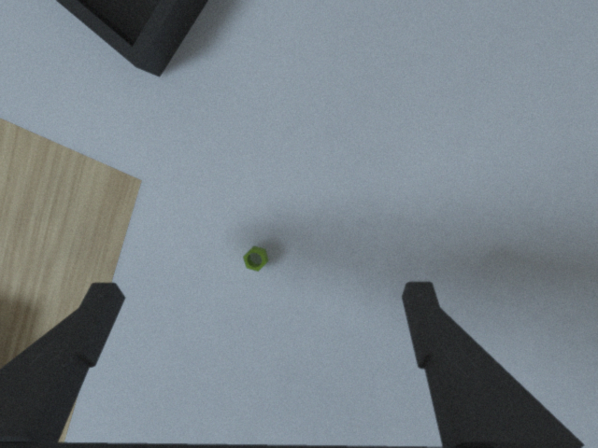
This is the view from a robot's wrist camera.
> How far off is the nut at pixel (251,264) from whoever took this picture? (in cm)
About 15.5 centimetres.
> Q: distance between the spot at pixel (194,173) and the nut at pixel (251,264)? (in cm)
About 4.8 centimetres.
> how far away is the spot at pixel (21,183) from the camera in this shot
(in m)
About 0.166 metres.
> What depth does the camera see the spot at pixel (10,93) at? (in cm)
About 15.7 centimetres.
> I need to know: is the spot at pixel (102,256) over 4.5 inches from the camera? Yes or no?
Yes.
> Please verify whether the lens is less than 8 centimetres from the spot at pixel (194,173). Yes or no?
No.
